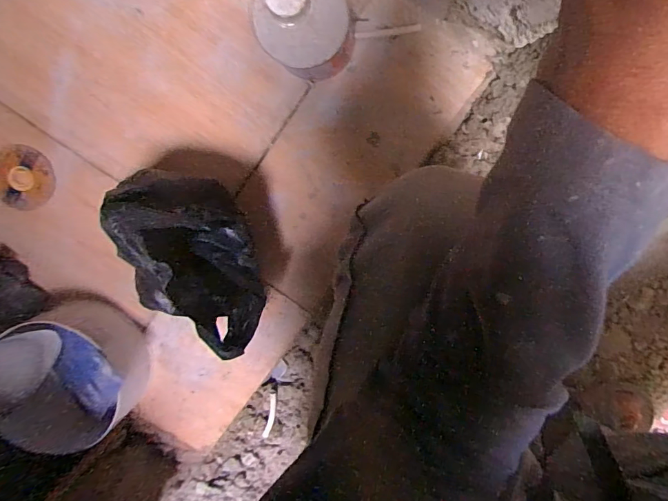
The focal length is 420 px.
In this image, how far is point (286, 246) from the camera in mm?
562

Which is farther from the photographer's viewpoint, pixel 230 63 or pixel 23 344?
pixel 23 344

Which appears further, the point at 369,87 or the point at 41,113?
the point at 41,113

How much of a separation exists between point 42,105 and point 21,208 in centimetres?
13.8

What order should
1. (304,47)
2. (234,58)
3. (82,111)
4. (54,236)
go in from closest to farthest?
(304,47)
(234,58)
(82,111)
(54,236)

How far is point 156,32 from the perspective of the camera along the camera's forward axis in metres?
0.519

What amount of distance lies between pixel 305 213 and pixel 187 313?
186mm

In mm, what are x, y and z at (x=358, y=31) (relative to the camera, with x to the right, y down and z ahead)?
(31, -266, 480)

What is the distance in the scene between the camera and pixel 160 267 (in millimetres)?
430

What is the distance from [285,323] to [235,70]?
33.8 centimetres

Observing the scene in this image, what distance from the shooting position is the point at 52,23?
540mm

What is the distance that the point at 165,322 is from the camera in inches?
24.82

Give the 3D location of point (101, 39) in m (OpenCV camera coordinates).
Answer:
(-0.291, -0.270, 0.539)

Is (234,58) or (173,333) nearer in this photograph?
(234,58)

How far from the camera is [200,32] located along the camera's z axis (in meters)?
0.509

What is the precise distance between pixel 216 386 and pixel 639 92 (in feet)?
2.077

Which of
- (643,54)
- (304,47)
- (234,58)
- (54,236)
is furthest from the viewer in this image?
(54,236)

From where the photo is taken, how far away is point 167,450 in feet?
2.195

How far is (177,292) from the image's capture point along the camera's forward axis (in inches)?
17.57

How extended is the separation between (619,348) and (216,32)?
67.3 cm

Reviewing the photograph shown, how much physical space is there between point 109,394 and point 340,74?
0.495m

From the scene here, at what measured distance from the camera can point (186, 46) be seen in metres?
0.514

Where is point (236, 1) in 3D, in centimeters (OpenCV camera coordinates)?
(-11.7, -30.5, 49.5)
